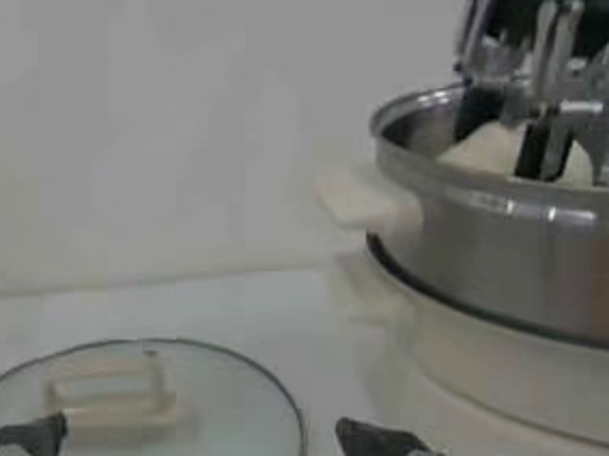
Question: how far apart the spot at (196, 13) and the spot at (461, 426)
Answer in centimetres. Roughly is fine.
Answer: Around 43 centimetres

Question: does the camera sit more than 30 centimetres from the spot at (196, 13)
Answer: Yes

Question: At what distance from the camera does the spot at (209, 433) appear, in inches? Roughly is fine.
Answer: Around 20 inches

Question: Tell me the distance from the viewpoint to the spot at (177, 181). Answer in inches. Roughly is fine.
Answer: Around 28 inches

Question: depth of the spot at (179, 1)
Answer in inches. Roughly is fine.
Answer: Around 25 inches

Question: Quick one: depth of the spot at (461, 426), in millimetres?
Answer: Around 403 millimetres

